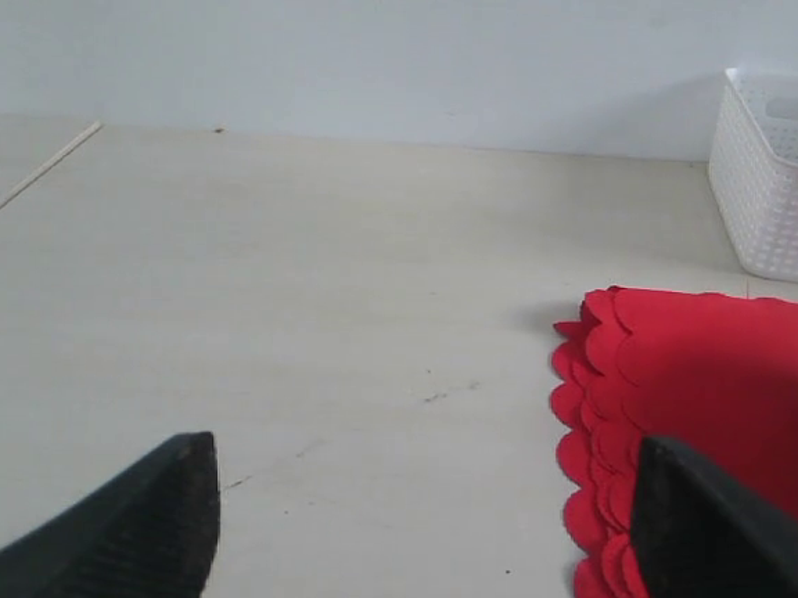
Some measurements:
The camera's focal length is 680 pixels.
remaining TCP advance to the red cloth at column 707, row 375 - 0.212 m
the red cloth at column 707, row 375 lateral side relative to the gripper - right
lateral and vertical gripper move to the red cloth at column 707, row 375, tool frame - 0.141 m to the right / 0.086 m down
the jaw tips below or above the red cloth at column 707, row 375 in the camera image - below
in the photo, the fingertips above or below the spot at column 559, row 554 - above
